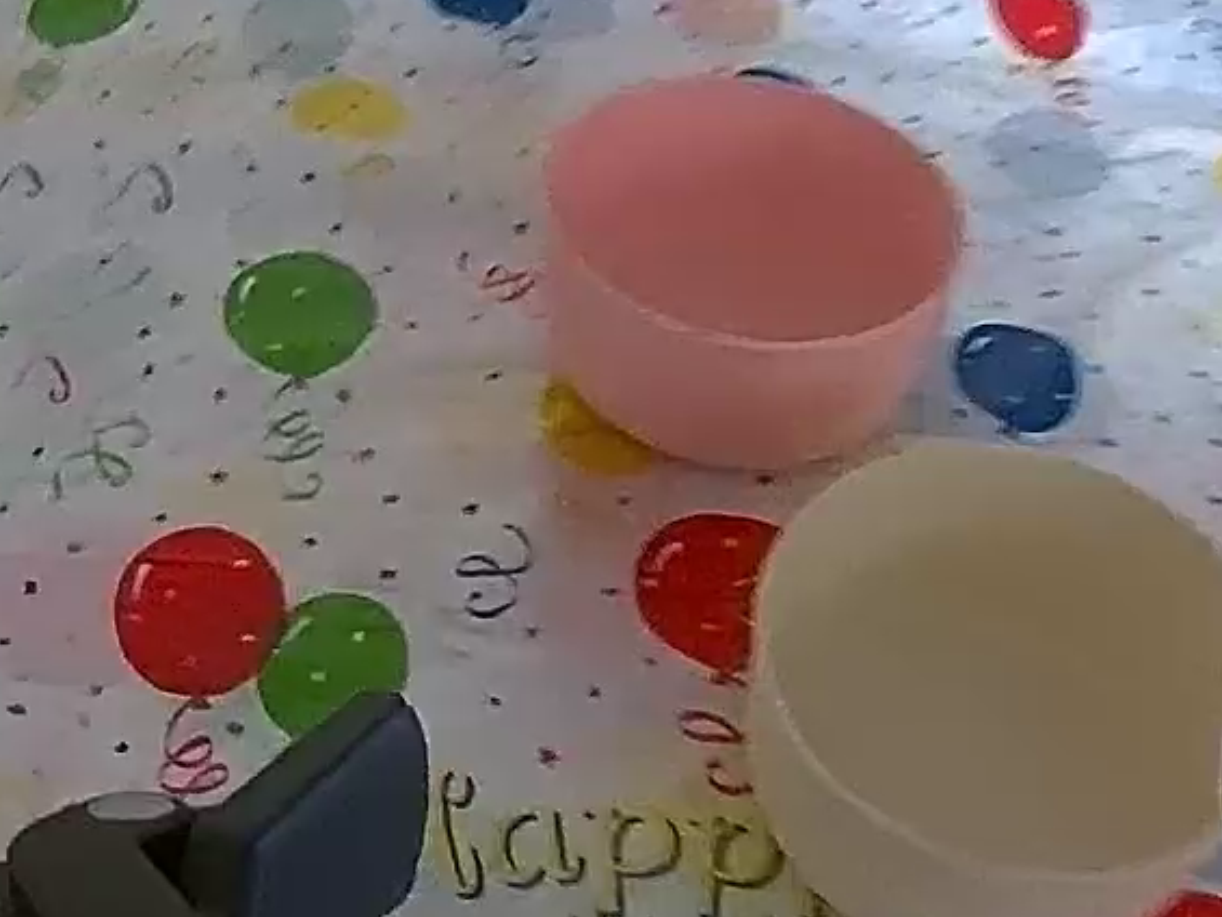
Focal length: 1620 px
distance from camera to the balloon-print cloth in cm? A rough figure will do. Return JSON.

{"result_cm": 39}

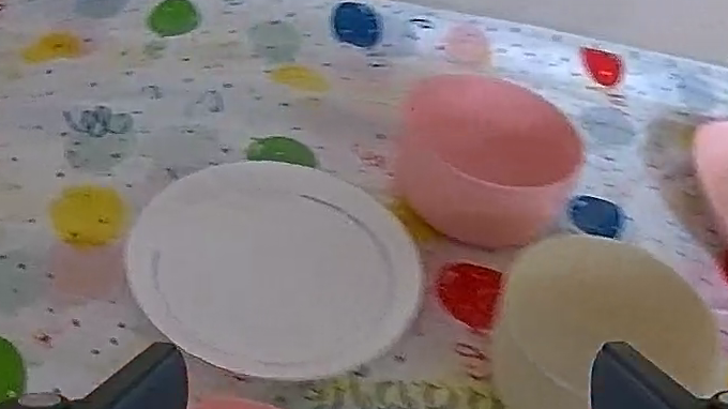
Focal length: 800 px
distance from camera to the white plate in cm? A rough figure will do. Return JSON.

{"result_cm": 42}

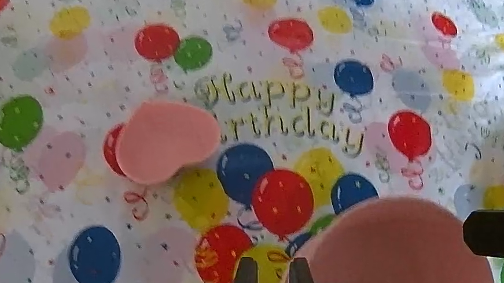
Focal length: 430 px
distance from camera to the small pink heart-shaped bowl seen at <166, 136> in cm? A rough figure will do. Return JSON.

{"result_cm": 31}

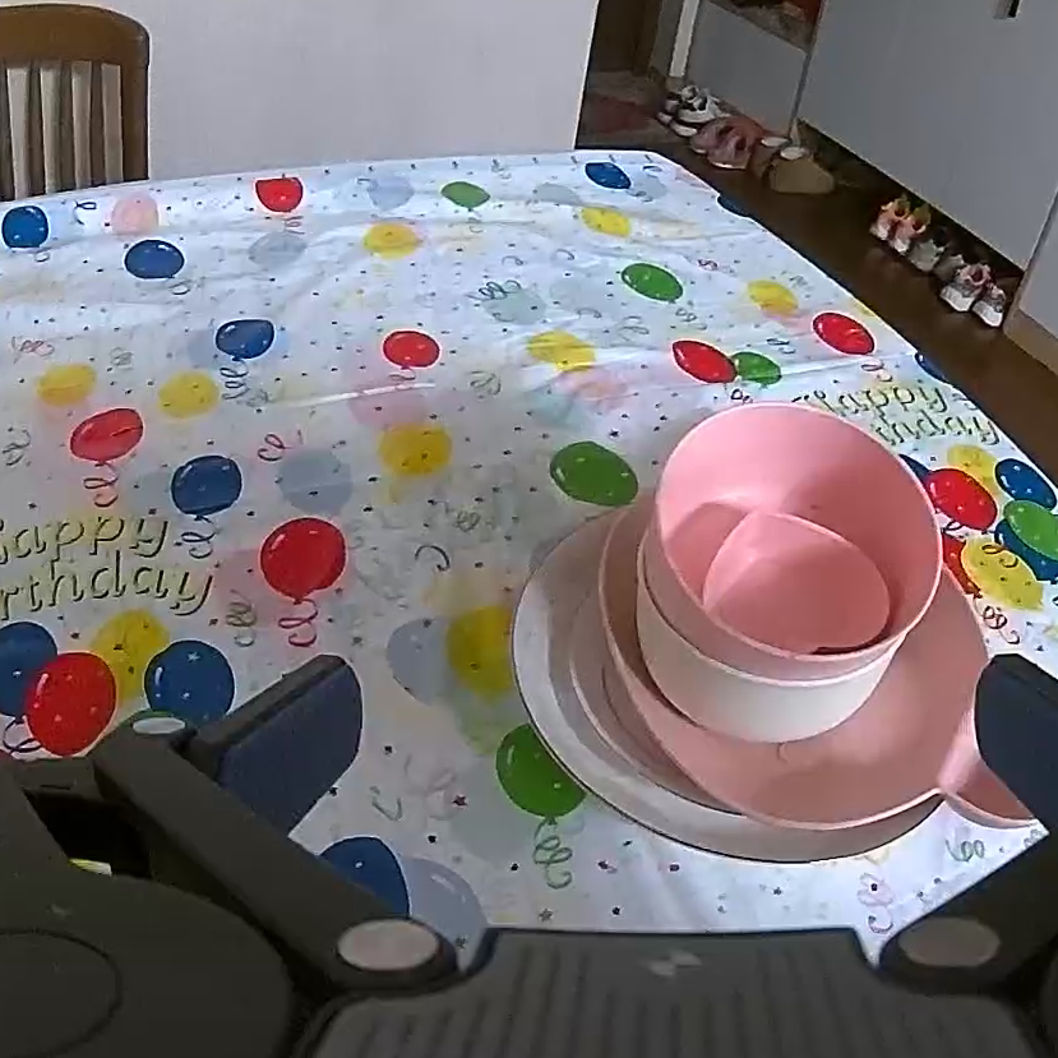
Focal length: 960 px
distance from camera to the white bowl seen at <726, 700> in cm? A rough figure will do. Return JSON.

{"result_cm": 35}

